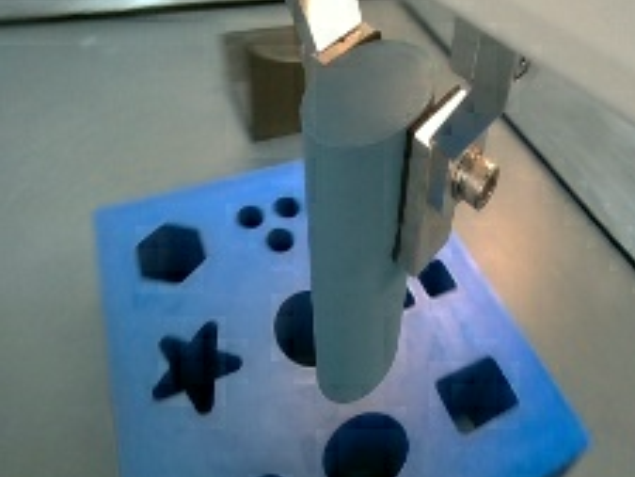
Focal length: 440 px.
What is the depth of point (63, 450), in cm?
25.6
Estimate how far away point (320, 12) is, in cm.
12.1
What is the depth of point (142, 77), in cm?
47.0
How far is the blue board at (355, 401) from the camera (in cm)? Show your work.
True size ≈ 23.7 cm
Opposite edges: (118, 427), (550, 381)
Size in pixels = sqrt((550 - 118)^2 + (427 - 381)^2) = 434 px
Depth = focal length * true size / size in pixels = 440 * 23.7 / 434 = 24.0 cm
